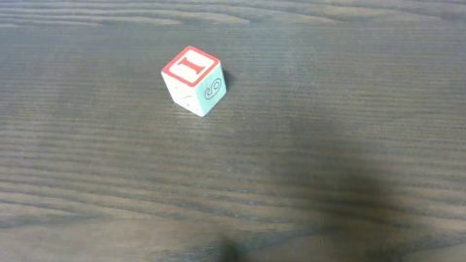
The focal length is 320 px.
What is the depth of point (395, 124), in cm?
21.3
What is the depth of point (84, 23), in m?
0.286
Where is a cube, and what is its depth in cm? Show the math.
Pixel: (193, 77)
Edges: (174, 58), (217, 101)
Apparent size = sqrt((217 - 174)^2 + (101 - 58)^2) = 61 px
Actual size: about 4.0 cm
Depth = focal length * actual size / apparent size = 320 * 4.0 / 61 = 21.0 cm
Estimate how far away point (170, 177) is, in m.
0.206
